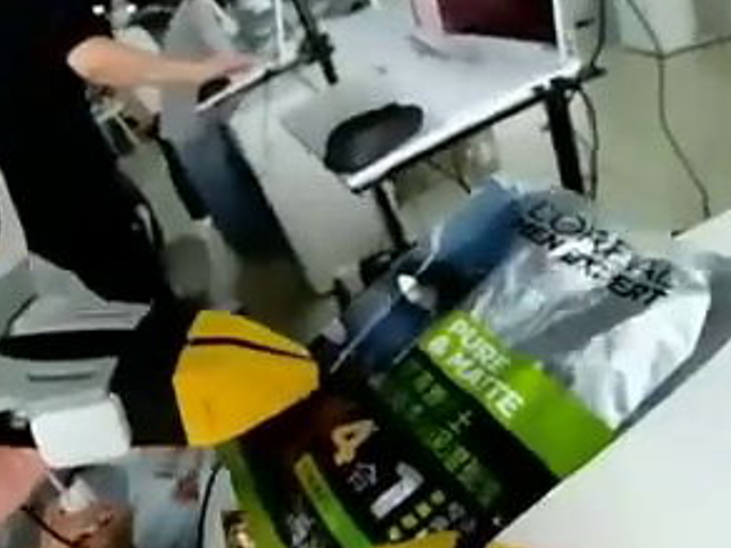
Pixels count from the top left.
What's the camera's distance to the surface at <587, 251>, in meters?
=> 0.152m.
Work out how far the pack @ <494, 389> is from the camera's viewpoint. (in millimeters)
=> 138mm.
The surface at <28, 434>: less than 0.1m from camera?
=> No.
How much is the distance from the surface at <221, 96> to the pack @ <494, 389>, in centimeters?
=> 120.5cm.
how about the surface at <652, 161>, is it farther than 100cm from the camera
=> Yes.
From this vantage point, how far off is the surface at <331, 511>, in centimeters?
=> 14.2cm.
